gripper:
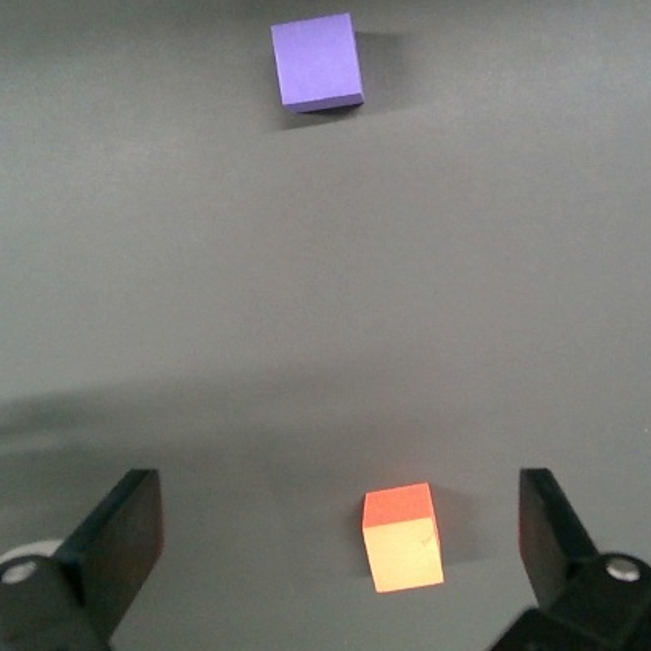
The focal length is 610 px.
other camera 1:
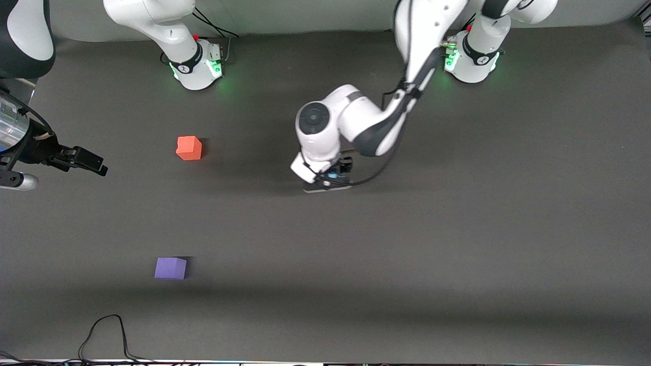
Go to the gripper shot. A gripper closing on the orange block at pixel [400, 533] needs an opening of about 65 millimeters.
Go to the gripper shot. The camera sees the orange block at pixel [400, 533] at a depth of 517 millimeters.
